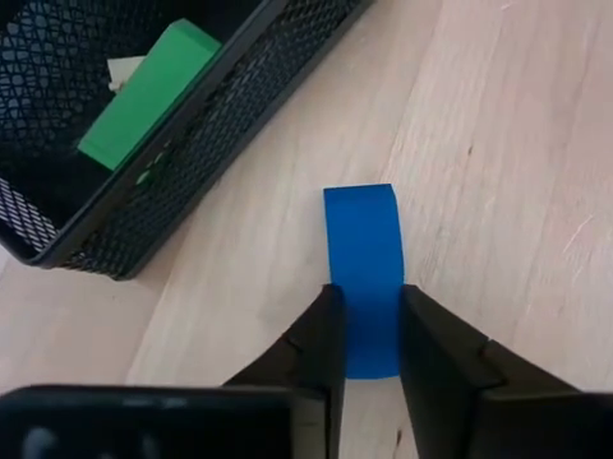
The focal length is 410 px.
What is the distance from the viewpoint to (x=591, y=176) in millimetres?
104

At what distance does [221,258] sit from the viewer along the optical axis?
0.11 meters

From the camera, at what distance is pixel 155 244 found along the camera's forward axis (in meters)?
0.11

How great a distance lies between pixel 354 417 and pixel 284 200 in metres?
0.06

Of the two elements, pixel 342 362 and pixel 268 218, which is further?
pixel 268 218

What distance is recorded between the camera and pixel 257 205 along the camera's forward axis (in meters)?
0.11

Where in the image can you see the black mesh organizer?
[101, 142]

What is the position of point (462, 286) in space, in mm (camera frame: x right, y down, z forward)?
(39, 14, 101)

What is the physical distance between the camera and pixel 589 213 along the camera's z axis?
0.10 metres

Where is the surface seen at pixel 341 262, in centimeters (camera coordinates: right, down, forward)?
(0.8, 0.8, 9.8)

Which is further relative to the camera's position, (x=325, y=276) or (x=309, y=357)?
(x=325, y=276)

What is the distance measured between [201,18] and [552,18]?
10.0 cm

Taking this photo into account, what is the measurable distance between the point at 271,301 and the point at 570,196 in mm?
81

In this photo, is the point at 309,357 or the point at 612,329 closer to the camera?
the point at 309,357

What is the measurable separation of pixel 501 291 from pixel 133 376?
0.308 feet

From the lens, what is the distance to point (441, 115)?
0.360 feet

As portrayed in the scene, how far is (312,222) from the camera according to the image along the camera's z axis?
10.7cm

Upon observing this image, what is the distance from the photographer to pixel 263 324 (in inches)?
4.07
